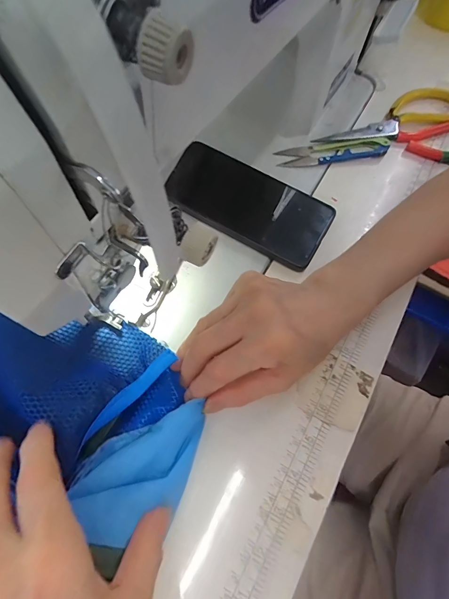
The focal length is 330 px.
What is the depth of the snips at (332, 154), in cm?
36.5
